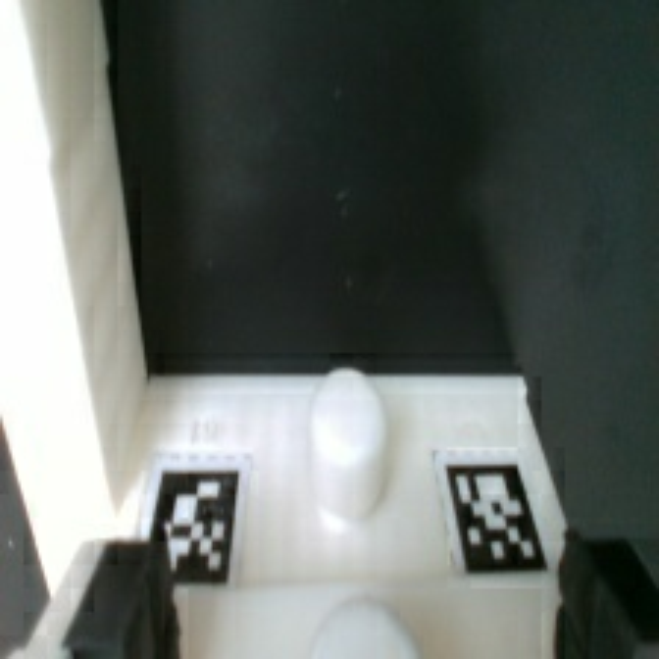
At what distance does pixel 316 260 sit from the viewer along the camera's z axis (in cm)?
12.9

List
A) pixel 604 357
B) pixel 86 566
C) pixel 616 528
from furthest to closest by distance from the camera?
pixel 616 528, pixel 604 357, pixel 86 566

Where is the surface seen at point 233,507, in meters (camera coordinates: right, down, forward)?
(-0.026, 0.027, 0.120)

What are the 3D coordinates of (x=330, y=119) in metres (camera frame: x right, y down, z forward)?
(-0.001, -0.029, 0.116)

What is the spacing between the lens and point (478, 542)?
0.12 m

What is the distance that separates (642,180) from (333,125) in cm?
8.4

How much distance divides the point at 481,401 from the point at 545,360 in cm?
2.3

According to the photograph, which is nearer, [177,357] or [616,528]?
[177,357]

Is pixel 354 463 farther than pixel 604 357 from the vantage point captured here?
No

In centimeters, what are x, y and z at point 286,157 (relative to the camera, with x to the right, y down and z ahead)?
(-1.2, -2.4, 11.8)

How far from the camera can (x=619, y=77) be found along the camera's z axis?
115 millimetres

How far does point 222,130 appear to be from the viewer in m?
0.12

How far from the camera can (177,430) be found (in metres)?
0.13

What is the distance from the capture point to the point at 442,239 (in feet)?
0.42

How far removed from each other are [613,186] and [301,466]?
0.309 feet

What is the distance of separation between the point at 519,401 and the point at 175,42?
11.0 centimetres

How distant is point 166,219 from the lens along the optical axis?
0.12 meters

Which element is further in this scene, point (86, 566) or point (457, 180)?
point (457, 180)

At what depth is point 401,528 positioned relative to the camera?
119mm

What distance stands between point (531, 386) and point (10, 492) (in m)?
0.17

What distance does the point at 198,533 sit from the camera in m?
0.12

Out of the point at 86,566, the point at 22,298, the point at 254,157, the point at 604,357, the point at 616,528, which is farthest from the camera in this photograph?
the point at 616,528

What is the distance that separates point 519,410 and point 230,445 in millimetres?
85
